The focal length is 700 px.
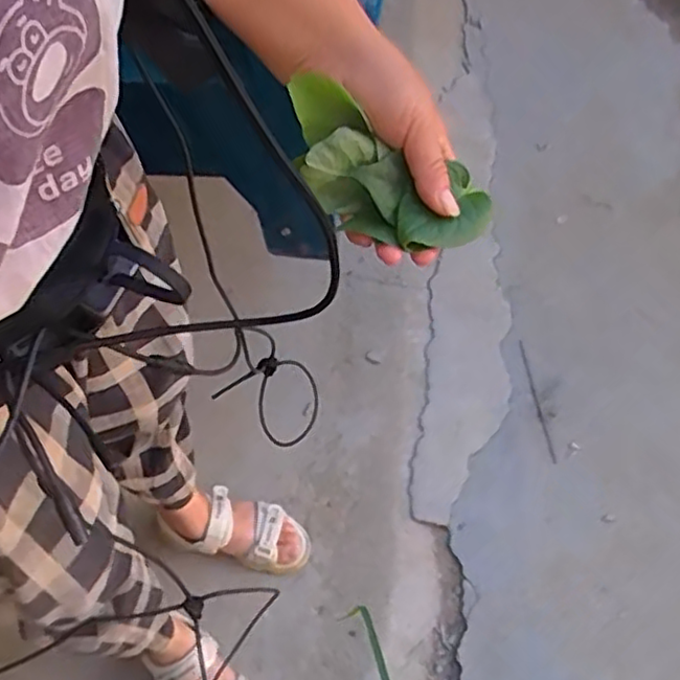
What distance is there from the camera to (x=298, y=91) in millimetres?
376

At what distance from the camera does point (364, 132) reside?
15.12 inches

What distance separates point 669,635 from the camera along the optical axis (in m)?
1.010

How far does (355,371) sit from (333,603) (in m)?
0.404

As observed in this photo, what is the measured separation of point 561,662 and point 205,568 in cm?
53.9

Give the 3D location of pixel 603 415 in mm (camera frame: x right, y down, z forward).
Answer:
(448, 129, 1186)

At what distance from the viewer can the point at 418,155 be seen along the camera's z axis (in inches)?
15.37

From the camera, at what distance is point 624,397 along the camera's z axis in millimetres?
1194

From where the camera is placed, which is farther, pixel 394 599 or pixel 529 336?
pixel 529 336

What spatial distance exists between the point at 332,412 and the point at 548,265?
0.552 metres

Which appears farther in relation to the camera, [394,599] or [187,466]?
[394,599]

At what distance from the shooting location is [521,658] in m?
1.001

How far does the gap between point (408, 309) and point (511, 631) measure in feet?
1.941

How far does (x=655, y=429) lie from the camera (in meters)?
1.162

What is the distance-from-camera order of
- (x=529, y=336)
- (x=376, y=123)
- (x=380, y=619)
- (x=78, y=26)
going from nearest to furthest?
(x=78, y=26) → (x=376, y=123) → (x=380, y=619) → (x=529, y=336)

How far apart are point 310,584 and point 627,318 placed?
0.743 m

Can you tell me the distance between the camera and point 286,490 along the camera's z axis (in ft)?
3.792

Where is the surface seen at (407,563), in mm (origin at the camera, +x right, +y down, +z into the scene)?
(106, 350, 1093)

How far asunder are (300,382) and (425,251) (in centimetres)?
81.9

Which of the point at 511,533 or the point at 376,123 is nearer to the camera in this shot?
the point at 376,123

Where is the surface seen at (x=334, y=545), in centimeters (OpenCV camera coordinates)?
(-0.9, 32.8, 111.4)

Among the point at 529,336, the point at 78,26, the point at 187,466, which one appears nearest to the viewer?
the point at 78,26

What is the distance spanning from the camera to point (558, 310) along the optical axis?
4.337ft
